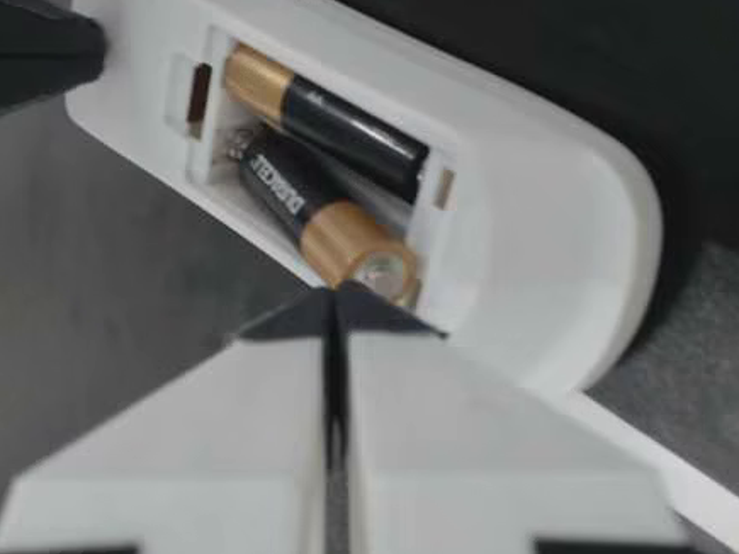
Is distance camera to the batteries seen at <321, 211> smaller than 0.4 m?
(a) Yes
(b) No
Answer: a
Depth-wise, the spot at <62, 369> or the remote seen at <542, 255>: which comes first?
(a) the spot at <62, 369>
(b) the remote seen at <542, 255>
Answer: b
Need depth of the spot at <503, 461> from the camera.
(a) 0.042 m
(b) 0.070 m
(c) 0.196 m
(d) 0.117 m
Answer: b
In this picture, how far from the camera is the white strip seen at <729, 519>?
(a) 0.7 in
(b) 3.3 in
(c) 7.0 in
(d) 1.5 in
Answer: c
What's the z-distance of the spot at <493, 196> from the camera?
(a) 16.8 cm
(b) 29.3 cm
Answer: a
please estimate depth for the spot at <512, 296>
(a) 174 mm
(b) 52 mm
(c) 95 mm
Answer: a
